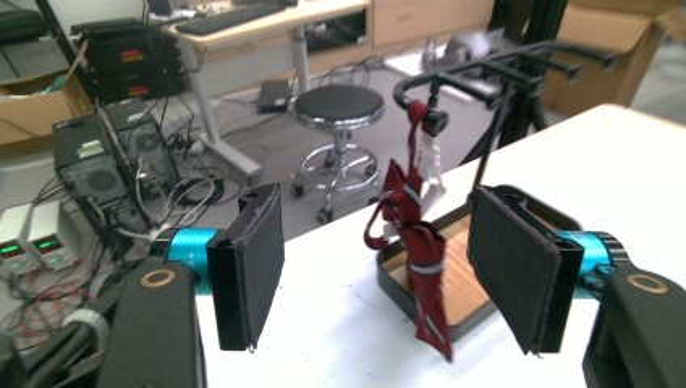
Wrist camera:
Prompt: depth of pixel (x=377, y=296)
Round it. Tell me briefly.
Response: It's 32cm away.

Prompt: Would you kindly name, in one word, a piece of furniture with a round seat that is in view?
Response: Stool

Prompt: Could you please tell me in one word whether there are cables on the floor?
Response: Yes

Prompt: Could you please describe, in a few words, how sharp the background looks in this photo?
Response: Slightly blurry and grainy

